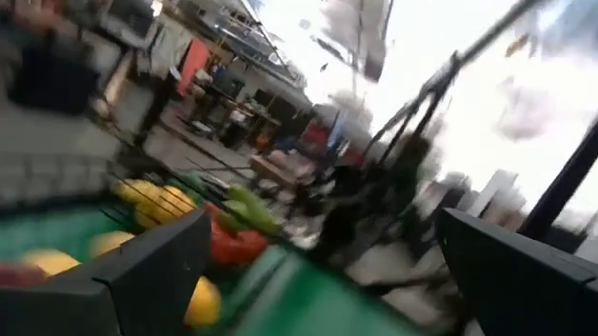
point (108, 128) farther than point (498, 254) by: 3375 millimeters
point (8, 209) z distance from camera: 361 millimeters
measured depth of point (461, 313): 715 millimeters
point (46, 266) depth (from camera): 262 millimeters
point (157, 308) depth from viewpoint: 74 millimeters
